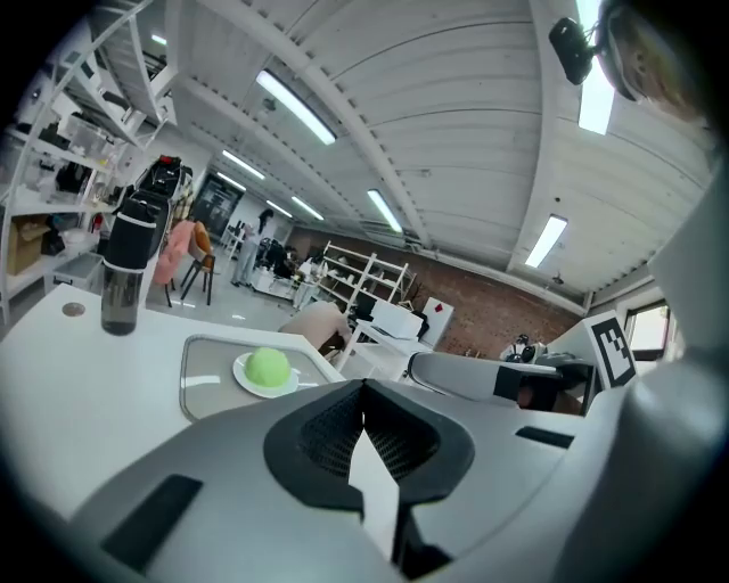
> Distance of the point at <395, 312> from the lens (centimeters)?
151.5 cm.
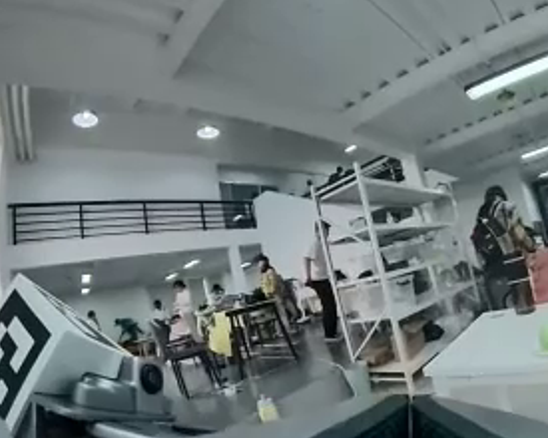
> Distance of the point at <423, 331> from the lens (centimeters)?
269.9 cm.
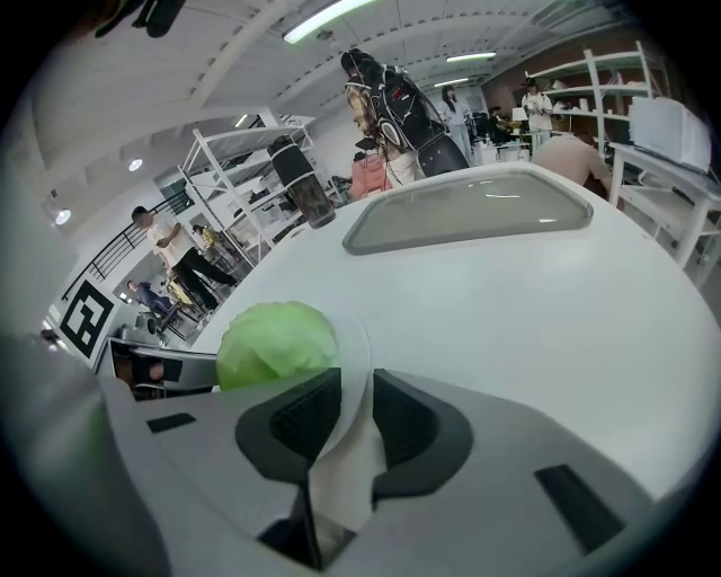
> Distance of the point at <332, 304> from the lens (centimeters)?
19.5 cm.
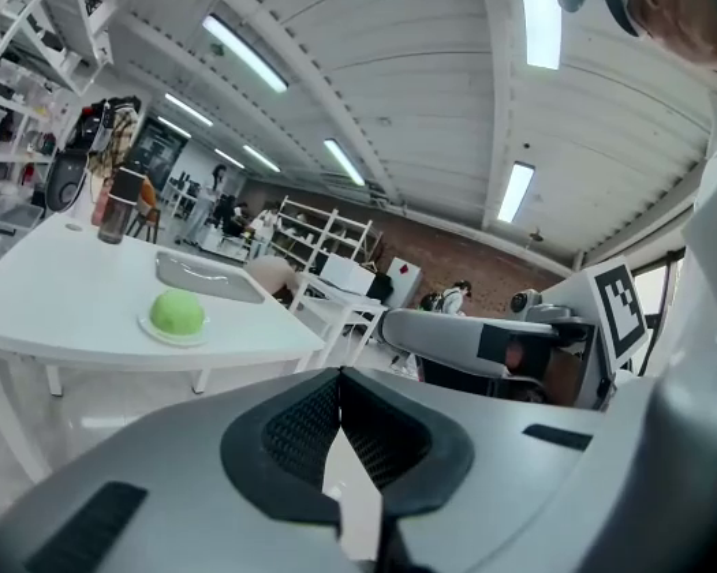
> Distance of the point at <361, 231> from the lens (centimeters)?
444.6 cm.
